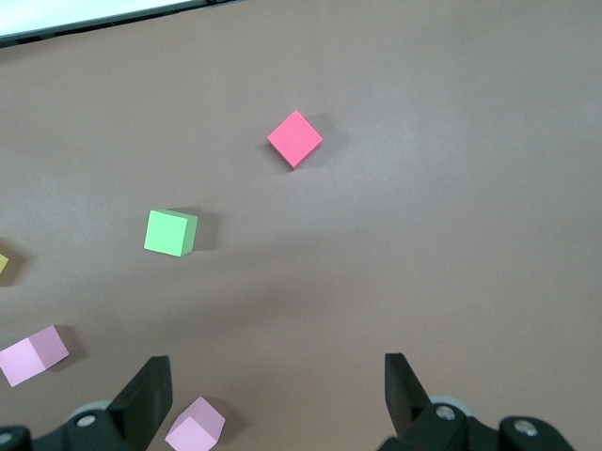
### Sorting detections by x ascending, would the green block located at (172, 229) come before or after an object sitting exactly at the image centre?
Before.

### From the camera's view, if the gripper moved a little rightward, would the space between it and the green block located at (172, 229) get larger or smaller?
Larger.

### Scrolling through this picture from its upper end, which of the green block located at (172, 229) or the pink block located at (295, 138) do you come across first?
The pink block.

